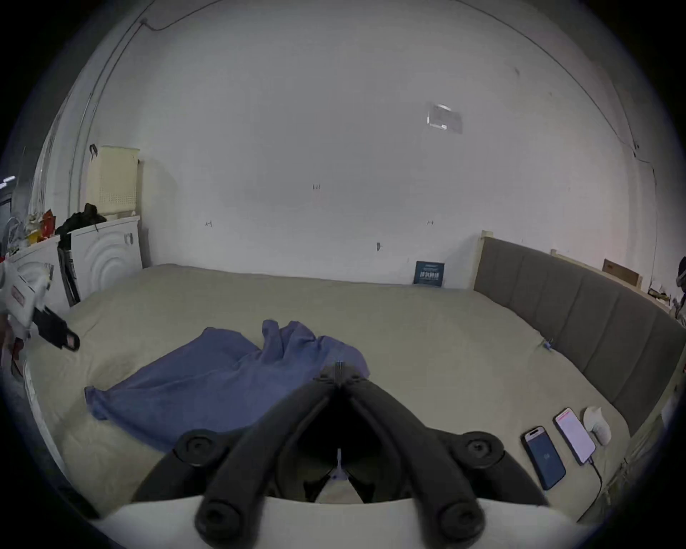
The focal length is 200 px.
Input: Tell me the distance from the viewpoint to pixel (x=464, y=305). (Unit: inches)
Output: 30.4 in
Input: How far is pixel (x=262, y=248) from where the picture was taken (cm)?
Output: 103.8 cm
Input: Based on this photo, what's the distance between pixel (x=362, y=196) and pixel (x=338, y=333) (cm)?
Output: 69.5 cm
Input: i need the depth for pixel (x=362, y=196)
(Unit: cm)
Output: 96.4 cm
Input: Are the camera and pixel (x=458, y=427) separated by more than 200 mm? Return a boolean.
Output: true
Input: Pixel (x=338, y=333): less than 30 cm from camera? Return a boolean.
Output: false
